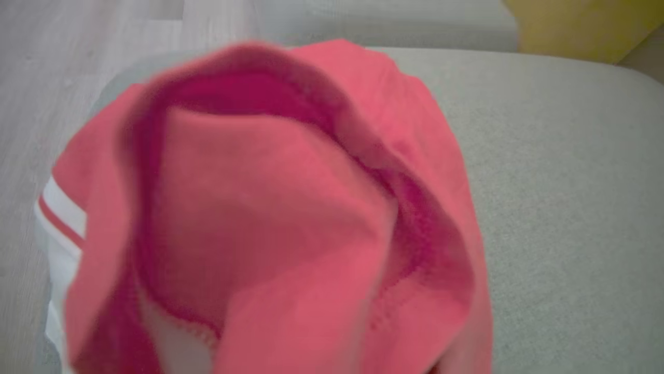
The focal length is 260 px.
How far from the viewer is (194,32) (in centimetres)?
99.1

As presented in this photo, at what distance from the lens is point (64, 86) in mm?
722

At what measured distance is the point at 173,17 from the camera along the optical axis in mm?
1030

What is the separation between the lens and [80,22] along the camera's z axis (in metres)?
0.905

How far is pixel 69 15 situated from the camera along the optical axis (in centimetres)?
91.8

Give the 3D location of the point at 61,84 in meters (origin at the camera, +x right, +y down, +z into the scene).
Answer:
(-0.786, -0.299, 0.724)

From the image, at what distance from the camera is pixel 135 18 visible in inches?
38.48

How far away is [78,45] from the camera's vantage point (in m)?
0.828

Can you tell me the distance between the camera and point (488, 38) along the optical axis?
614 millimetres

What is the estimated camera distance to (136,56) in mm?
853
